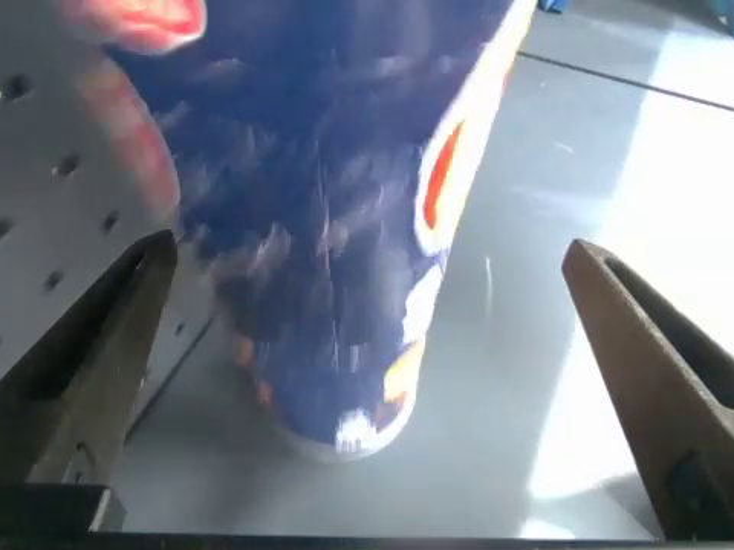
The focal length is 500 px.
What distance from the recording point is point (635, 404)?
3.93 inches

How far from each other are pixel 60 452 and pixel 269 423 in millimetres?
143

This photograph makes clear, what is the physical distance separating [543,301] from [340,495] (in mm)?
133

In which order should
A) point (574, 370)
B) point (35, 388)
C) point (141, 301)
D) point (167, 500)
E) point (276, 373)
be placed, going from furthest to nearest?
1. point (574, 370)
2. point (167, 500)
3. point (276, 373)
4. point (141, 301)
5. point (35, 388)

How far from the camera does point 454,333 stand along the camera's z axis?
239 millimetres

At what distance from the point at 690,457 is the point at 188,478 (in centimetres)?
17.3

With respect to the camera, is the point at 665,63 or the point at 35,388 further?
the point at 665,63

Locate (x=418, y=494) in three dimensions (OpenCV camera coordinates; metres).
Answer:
(0.020, 0.085, 0.196)

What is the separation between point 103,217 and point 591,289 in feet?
0.450

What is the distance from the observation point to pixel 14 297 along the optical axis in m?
0.133

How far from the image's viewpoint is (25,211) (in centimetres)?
12.6

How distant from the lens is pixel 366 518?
190 millimetres

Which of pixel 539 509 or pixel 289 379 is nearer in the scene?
pixel 289 379

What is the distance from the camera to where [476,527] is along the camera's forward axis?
189 millimetres

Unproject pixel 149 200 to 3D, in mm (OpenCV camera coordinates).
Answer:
(-73, -25, 165)

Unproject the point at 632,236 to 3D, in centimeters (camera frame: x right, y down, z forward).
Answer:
(14.0, -2.1, 27.6)

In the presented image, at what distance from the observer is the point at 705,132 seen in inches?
12.93

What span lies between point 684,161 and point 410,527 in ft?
0.878

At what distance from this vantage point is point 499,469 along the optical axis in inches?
7.97

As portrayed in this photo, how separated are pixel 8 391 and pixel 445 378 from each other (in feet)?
0.586

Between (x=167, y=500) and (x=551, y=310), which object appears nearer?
(x=167, y=500)

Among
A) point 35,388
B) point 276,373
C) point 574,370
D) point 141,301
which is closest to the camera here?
point 35,388

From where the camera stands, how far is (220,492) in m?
0.192
